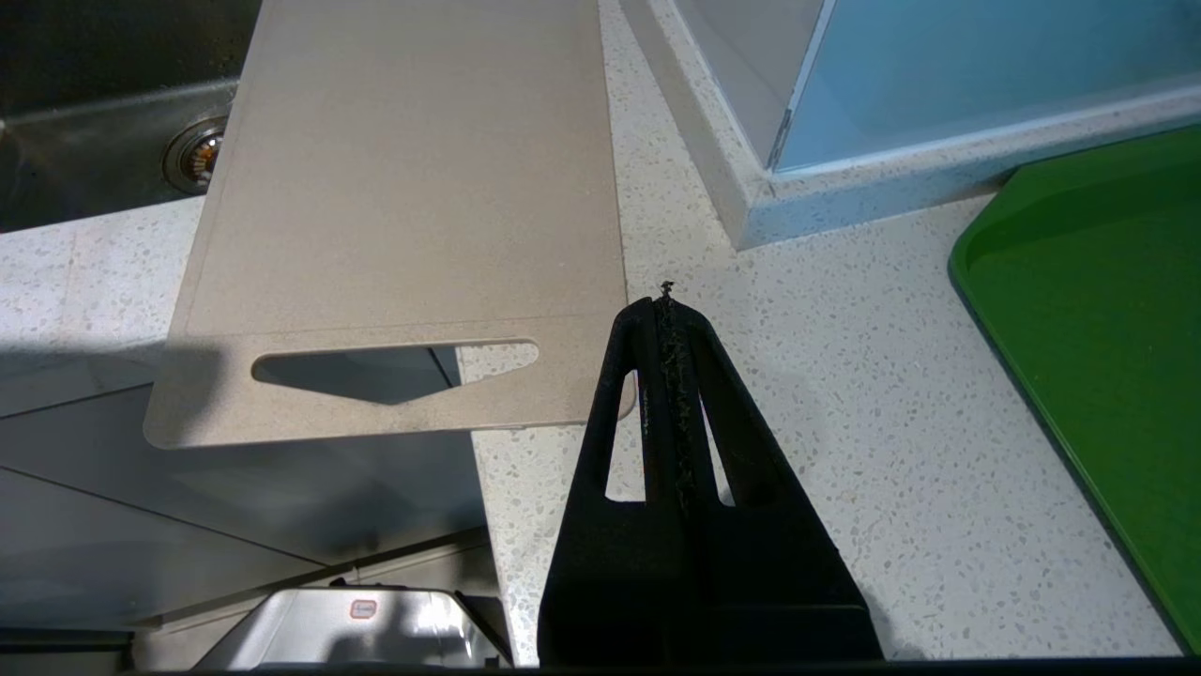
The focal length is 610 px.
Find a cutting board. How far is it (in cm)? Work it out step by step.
Location: (410, 217)
Opposite edges: (200, 223), (617, 223)
Apparent size = 617 - 200 = 417 px
Actual size ≈ 25.6 cm
Depth = focal length · actual size / apparent size = 610 · 25.6 / 417 = 37.4 cm
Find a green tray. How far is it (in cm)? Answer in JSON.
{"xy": [1077, 250], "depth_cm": 36.9}
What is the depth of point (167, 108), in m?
0.698
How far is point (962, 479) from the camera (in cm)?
30.2
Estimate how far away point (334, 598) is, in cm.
83.4
